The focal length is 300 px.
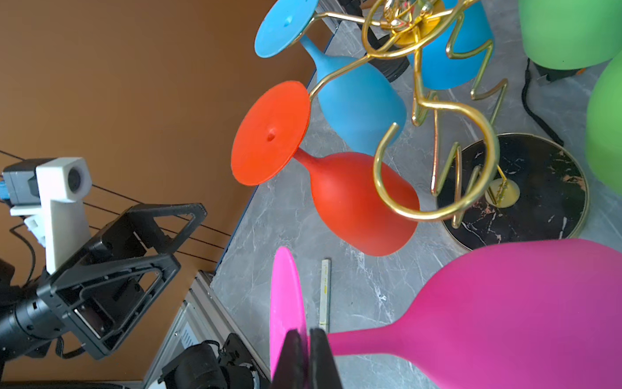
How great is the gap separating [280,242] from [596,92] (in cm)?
51.1

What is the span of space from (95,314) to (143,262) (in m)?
0.05

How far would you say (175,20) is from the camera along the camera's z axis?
1.878 feet

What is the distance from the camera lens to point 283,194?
0.65m

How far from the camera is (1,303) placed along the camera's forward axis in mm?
257

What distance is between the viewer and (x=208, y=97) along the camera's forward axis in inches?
25.71

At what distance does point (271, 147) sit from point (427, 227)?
305 mm

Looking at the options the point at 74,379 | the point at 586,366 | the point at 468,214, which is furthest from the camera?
the point at 74,379

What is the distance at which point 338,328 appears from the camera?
461mm

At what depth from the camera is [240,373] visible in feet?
1.66

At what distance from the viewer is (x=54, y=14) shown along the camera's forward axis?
46.4 centimetres

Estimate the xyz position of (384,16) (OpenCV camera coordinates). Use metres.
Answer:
(0.044, -0.100, 0.173)

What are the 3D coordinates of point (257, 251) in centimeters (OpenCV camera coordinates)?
(-11.6, 11.2, 64.2)

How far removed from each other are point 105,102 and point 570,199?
71.4 cm

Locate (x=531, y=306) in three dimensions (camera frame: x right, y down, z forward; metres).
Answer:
(0.087, 0.041, 0.120)

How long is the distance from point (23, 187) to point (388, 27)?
29.3 centimetres

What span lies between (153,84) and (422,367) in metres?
0.64

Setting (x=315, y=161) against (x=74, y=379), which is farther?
(x=74, y=379)

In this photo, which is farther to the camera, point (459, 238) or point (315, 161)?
point (459, 238)

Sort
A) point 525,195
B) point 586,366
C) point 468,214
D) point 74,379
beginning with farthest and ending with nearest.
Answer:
point 74,379
point 468,214
point 525,195
point 586,366

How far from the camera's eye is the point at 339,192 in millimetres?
239

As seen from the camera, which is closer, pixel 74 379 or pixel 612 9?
pixel 612 9

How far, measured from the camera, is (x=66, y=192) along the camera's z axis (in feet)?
0.77
